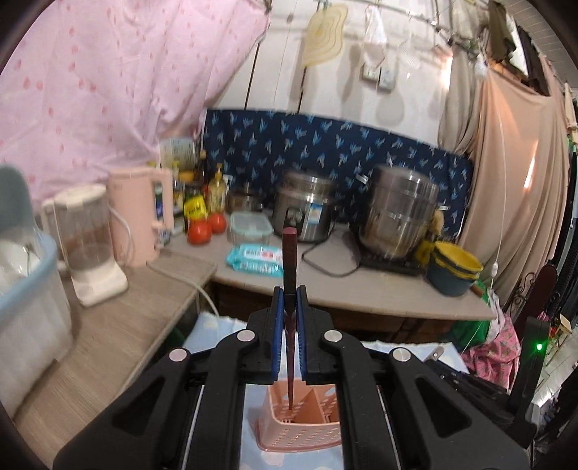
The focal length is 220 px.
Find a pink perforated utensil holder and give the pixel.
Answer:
(307, 427)

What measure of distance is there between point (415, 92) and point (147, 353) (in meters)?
1.500

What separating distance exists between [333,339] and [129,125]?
2.563 ft

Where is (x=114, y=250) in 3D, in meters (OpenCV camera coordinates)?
(-0.451, 0.039, 0.442)

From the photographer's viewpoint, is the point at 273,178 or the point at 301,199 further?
the point at 273,178

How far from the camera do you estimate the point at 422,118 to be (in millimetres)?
952

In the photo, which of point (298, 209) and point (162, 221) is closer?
point (162, 221)

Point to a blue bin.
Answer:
[25,289]

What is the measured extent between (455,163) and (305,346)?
4.107 feet

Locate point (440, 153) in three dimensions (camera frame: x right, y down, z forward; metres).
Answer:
(0.780, -0.420, 0.901)

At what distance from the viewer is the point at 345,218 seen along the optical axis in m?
1.138

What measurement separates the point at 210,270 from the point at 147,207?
0.232 m

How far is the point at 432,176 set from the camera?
95.0cm

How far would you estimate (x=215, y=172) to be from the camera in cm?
94.4

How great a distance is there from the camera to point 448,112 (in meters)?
0.860

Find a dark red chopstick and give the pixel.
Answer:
[290, 260]

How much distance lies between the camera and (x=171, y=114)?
0.740 m

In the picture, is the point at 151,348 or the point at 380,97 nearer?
the point at 151,348

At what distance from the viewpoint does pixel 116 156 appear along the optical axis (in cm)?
51.4

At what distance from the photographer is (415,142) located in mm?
905
